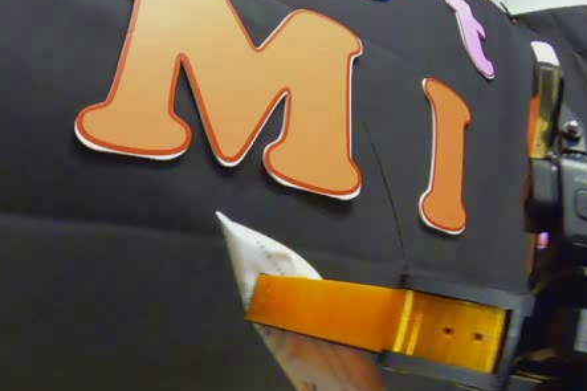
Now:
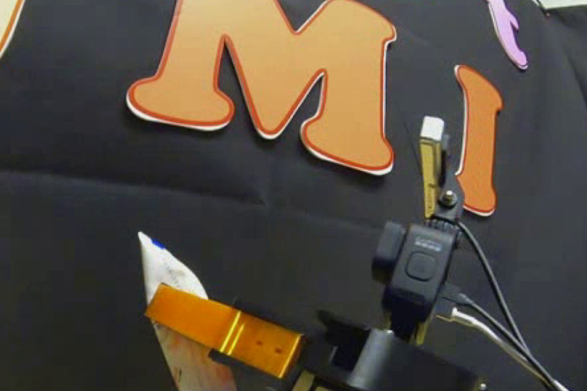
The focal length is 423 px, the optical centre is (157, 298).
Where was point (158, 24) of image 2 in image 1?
[110, 44]
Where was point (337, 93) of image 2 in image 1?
[301, 113]
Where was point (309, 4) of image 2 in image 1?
[271, 18]
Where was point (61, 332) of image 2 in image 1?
[14, 379]
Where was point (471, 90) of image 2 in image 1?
[438, 104]
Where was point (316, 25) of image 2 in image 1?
[278, 41]
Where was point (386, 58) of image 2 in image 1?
[352, 74]
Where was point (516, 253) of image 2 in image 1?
[487, 271]
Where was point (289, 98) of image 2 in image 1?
[250, 121]
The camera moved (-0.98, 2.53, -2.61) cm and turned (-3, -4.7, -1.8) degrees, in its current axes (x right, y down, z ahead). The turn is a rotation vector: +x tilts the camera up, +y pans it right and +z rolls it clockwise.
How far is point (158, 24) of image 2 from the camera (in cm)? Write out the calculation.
Same point in image 1: (110, 44)
Lens distortion: too large to triangulate
Depth ≈ 37.0 cm
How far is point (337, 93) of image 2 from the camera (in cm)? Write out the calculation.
Same point in image 1: (301, 113)
Lens distortion: too large to triangulate
Depth ≈ 43.4 cm
